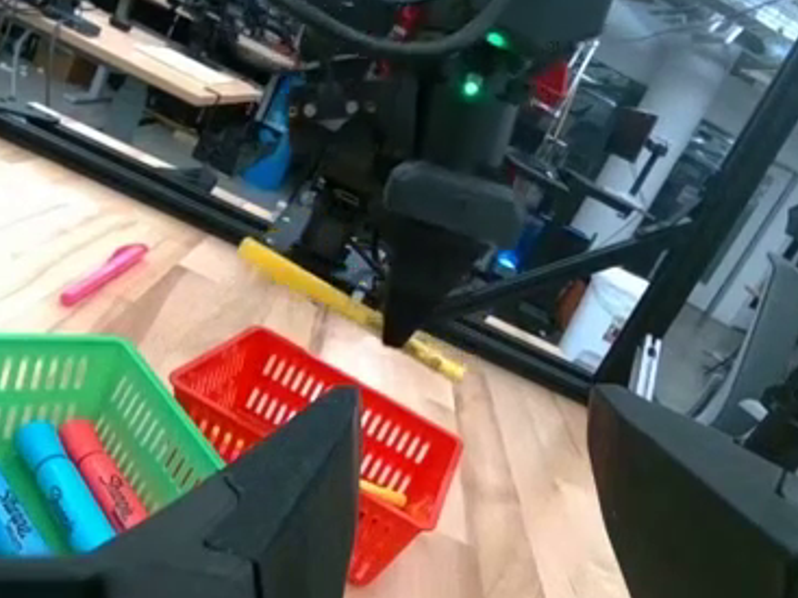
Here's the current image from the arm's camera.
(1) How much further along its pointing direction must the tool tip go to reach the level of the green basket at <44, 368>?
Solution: around 20.5 centimetres
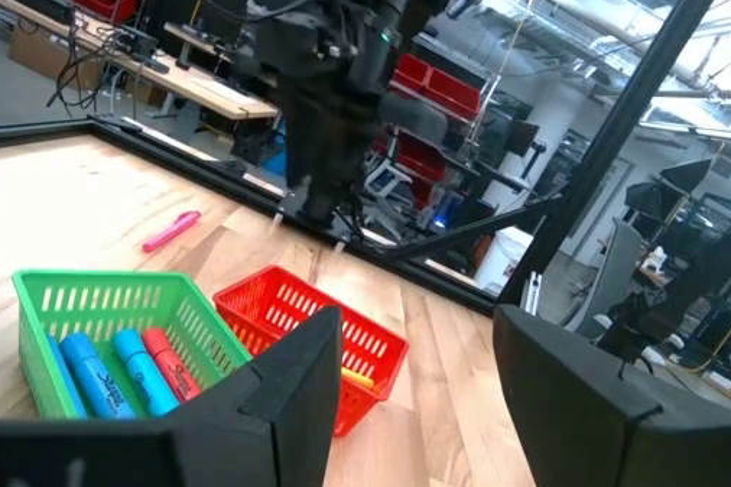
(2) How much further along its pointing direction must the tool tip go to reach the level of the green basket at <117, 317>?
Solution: around 19.7 centimetres
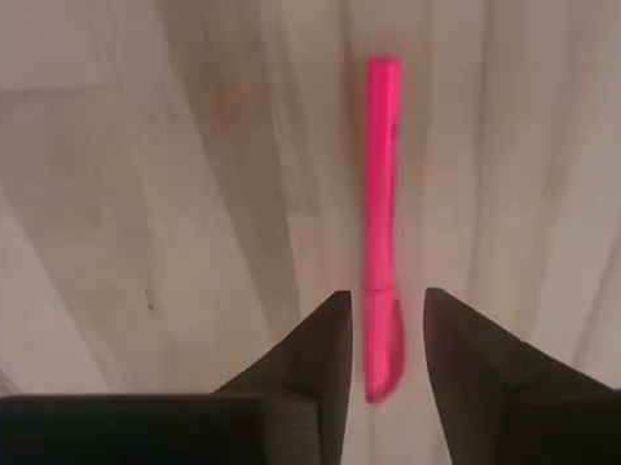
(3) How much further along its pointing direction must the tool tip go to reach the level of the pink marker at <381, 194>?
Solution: around 3.4 centimetres
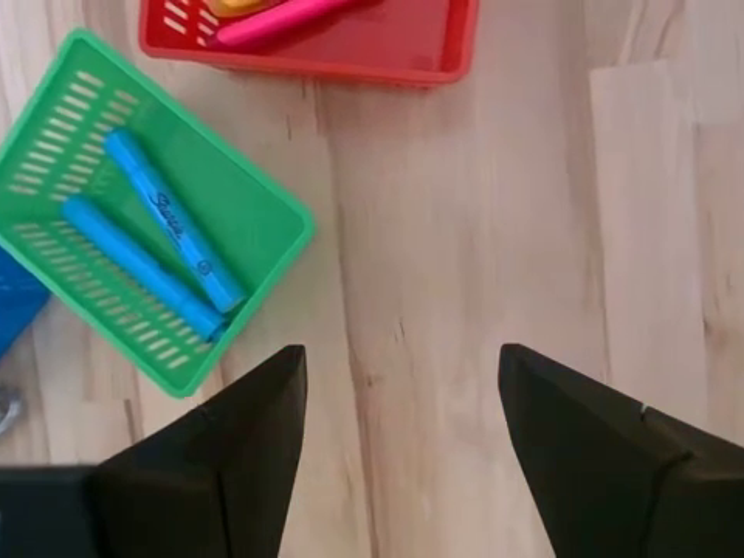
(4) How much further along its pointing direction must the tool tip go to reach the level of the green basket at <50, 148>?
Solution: around 17.4 centimetres
